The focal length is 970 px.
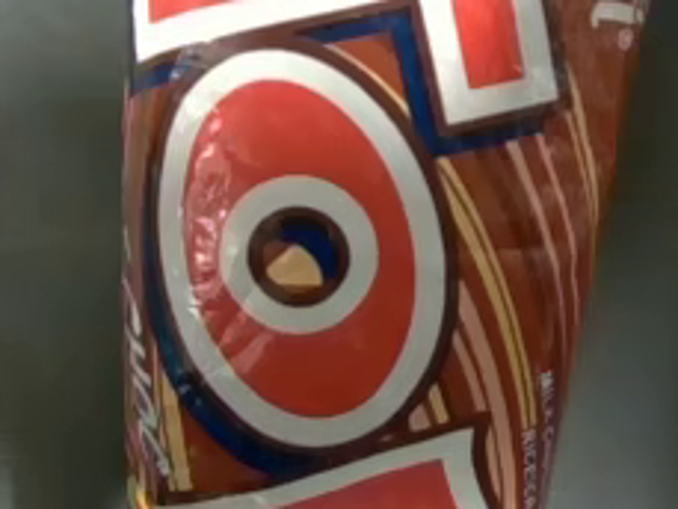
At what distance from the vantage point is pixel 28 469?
10.6 cm

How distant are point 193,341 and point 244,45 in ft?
0.078

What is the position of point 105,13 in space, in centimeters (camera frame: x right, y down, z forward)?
(-2.2, -2.3, 9.4)

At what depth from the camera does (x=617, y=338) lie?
10.0cm

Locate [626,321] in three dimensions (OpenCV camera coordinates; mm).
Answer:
(31, 7, 100)

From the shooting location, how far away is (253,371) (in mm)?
78

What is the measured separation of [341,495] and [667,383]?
0.136 ft

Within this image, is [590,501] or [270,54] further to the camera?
[590,501]

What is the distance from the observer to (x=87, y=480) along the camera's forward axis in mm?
106

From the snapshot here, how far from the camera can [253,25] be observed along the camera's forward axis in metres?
0.075

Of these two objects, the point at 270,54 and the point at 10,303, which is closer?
the point at 270,54

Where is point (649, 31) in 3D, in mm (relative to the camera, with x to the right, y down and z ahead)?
(31, -22, 94)

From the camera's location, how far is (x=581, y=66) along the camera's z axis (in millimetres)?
76

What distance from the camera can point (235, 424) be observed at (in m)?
0.079

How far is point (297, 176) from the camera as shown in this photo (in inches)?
2.97

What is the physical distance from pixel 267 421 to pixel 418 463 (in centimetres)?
1.3

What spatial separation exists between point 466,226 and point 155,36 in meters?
0.029

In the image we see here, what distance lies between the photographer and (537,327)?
0.079 metres

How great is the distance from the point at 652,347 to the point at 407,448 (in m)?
0.036

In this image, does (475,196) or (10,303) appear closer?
(475,196)

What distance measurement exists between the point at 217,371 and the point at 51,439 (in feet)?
0.115
